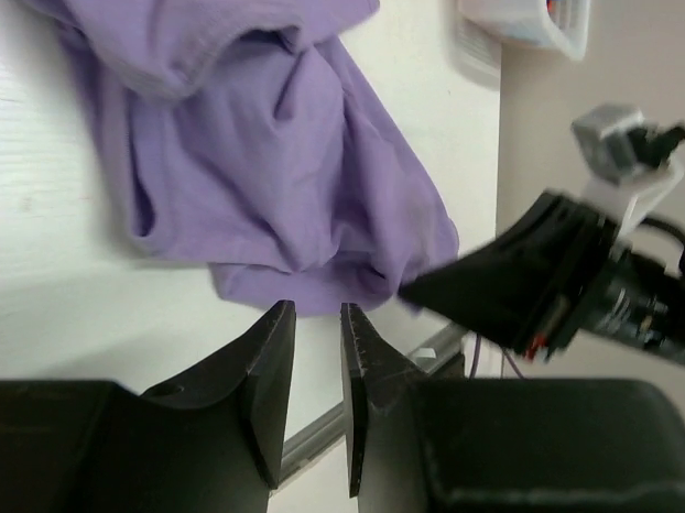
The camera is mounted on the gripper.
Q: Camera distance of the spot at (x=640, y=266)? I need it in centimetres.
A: About 27.4 centimeters
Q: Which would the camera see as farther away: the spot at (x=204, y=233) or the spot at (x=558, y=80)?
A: The spot at (x=558, y=80)
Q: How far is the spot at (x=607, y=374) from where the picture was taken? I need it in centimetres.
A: About 67.2 centimeters
